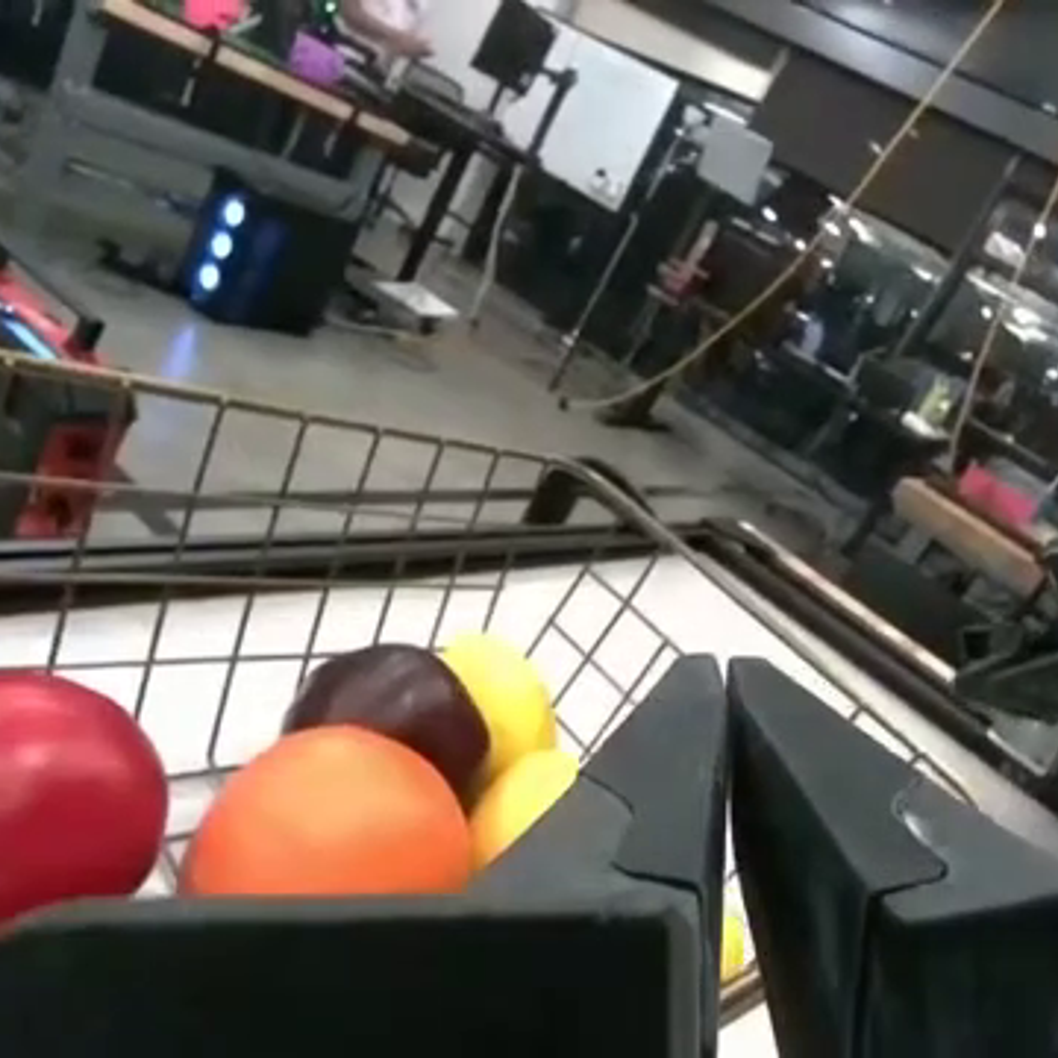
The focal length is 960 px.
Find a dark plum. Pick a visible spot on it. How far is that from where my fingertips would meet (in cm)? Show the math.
Where the fingertips would meet: pixel (723, 704), depth ≈ 11.0 cm
Dark plum: pixel (386, 700), depth ≈ 30.6 cm
Forward = object depth - fingertip depth = 30.6 - 11.0 = 19.6 cm
Right of the fingertips ≈ -9.0 cm
Down from the fingertips ≈ 3.3 cm
Distance = √(forward² + right² + down²) = √(19.6² + (-9.0)² + 3.3²) = 21.8 cm
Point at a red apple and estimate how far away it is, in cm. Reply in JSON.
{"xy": [10, 809], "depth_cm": 20.7}
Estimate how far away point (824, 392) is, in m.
4.930
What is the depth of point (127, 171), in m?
3.423
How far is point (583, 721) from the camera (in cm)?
48.7
